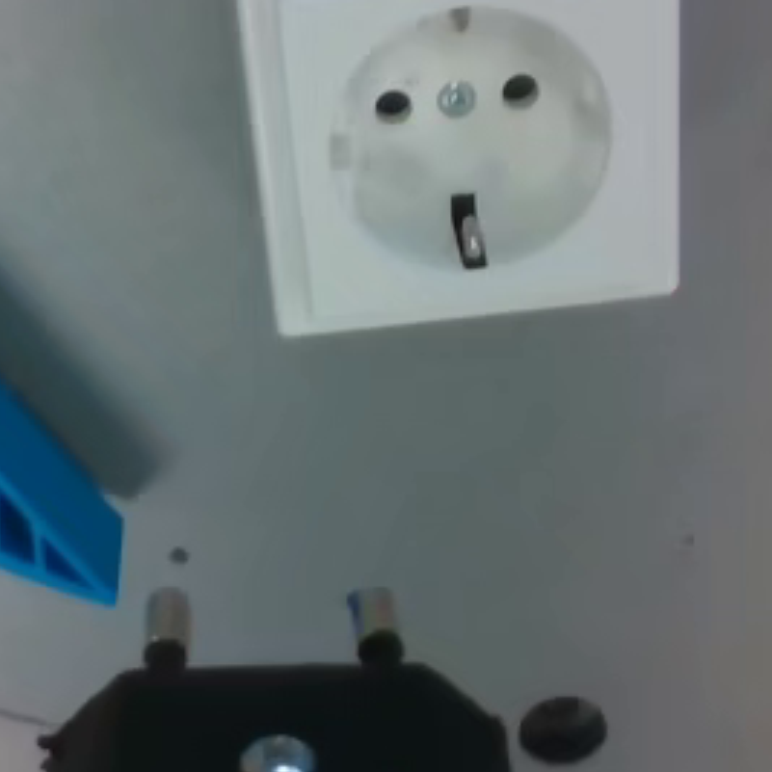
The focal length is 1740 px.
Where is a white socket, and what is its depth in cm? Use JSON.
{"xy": [458, 1], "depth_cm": 24.0}
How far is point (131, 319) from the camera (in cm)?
32.0
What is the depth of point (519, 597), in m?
0.35
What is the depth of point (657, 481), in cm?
33.6
